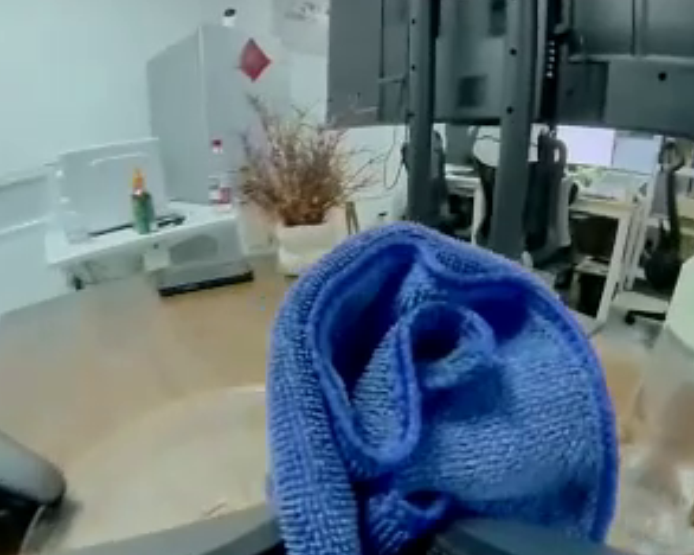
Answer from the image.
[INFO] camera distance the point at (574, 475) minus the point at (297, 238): -48 cm
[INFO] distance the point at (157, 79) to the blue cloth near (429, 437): 208 cm
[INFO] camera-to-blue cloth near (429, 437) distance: 8 cm
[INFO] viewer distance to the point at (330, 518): 6 cm
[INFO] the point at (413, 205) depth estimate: 73 cm
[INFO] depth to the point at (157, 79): 160 cm
